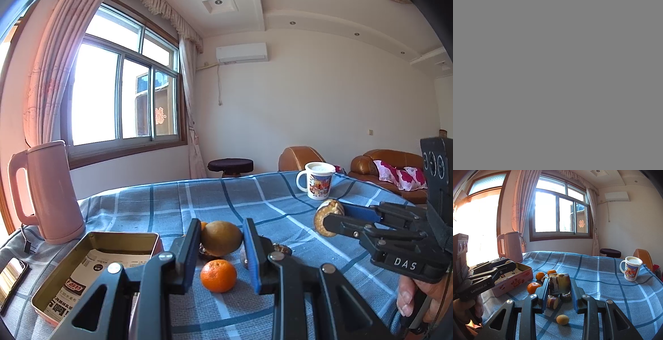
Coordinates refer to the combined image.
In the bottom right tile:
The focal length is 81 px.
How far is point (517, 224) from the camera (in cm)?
98.1
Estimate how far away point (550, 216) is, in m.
1.450
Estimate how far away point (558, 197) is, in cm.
136.2
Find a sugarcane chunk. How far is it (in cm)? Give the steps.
Pixel: (559, 283)
Endpoints: (559, 273), (560, 294)
Size in pixels = √((560 − 559)² + (294 − 273)²) = 21 px
True size ≈ 3.0 cm
Distance = focal length × true size ÷ size in pixels = 81 × 3.0 ÷ 21 = 11.6 cm
